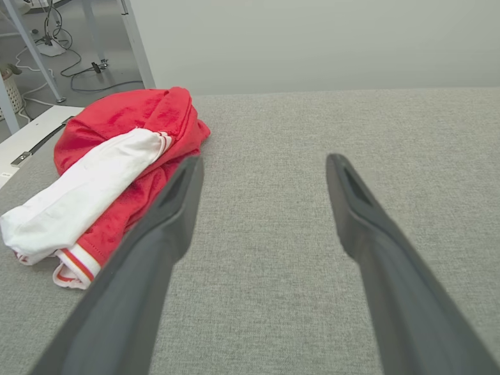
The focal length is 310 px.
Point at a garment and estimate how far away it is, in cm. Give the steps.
Location: (126, 143)
Edges: (28, 264), (174, 87)
Apparent size = √((174 − 28)² + (264 − 87)²) = 229 px
Physical size ≈ 19.8 cm
Distance = focal length × physical size / apparent size = 310 × 19.8 / 229 = 26.8 cm
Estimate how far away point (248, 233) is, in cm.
26.0
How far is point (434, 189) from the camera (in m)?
0.276
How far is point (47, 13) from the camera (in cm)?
198.2
